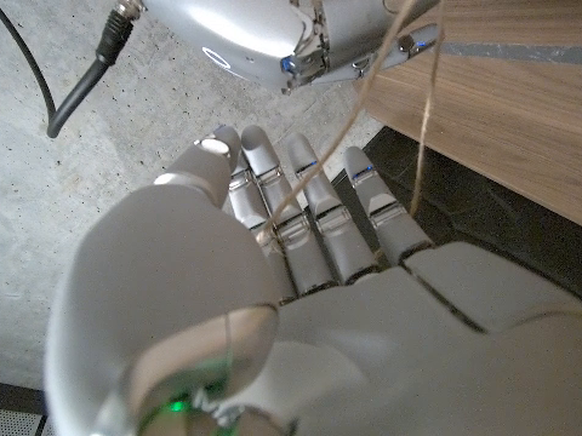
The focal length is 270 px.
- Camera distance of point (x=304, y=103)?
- About 79.6 cm.
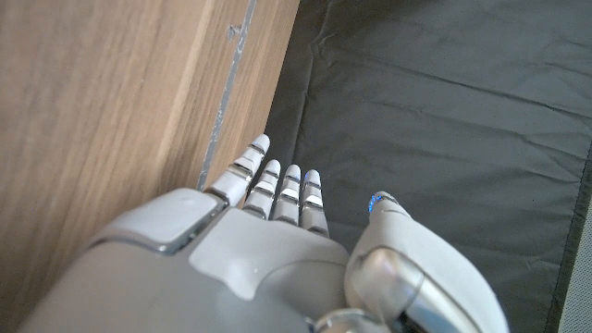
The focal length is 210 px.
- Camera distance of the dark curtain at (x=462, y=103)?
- About 52.3 cm.
